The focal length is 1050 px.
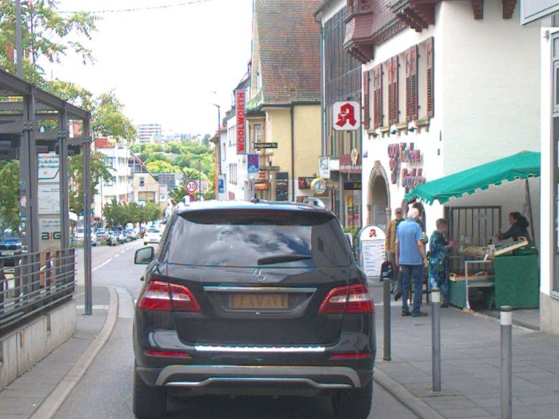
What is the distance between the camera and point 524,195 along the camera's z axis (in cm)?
2080

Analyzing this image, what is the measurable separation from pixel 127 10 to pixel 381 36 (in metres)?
9.47

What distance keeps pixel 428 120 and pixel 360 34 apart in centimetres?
652

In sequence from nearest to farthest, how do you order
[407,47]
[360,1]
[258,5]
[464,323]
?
[464,323] < [407,47] < [360,1] < [258,5]

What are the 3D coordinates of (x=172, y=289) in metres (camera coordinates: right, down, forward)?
(-0.80, 0.57, 7.76)

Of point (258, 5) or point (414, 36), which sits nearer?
point (414, 36)

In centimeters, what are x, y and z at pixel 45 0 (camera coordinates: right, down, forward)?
(-532, -454, 2365)

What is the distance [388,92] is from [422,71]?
4095 mm

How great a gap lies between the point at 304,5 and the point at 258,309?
53.5 metres

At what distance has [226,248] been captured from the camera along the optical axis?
8.63 m

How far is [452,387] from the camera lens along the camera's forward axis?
10121mm

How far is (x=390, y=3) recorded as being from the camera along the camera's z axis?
83.4 feet

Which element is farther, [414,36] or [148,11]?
[148,11]

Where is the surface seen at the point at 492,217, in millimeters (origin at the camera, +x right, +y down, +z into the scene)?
(4131, 155, 20825)

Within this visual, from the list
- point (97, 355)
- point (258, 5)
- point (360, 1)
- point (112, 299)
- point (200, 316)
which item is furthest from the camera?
point (258, 5)

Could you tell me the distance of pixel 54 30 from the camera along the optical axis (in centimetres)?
2309

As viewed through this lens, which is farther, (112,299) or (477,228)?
(112,299)

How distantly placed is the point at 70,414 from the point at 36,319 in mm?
3115

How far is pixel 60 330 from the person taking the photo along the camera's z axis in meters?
13.1

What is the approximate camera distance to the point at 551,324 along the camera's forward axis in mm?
14701

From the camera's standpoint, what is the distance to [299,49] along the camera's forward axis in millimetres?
58248

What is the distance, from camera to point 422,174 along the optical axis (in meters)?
22.2

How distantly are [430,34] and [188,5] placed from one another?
13456mm
